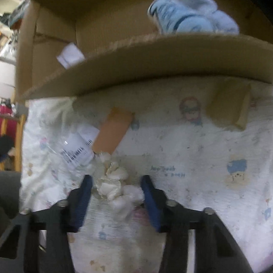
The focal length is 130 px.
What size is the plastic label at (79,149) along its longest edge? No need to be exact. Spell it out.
Two inches.
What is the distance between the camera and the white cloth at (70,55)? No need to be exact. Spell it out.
Five inches.
